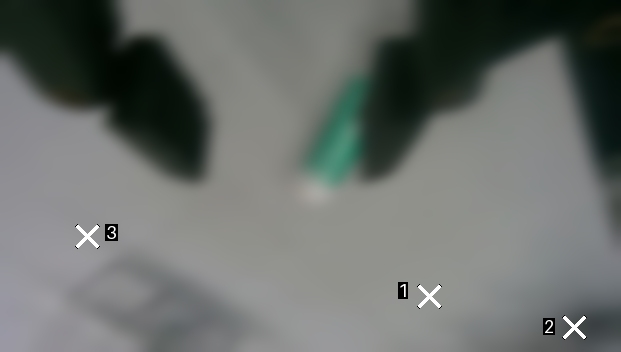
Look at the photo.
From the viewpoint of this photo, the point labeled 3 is 20.4 cm away.
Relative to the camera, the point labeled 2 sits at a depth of 31.3 cm.
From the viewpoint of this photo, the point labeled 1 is 26.9 cm away.
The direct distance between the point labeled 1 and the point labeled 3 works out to 26.2 cm.
